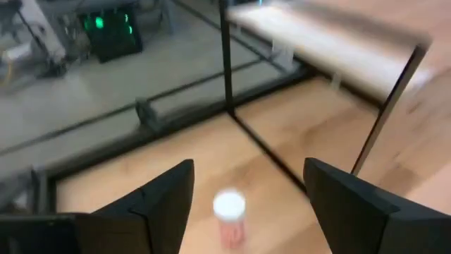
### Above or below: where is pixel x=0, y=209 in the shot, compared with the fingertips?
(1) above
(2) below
2

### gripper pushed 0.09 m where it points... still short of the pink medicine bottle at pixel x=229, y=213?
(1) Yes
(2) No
2

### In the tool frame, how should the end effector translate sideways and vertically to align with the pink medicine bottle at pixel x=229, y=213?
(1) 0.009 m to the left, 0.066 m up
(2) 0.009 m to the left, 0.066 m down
2

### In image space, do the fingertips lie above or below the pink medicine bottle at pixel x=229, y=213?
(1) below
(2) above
2

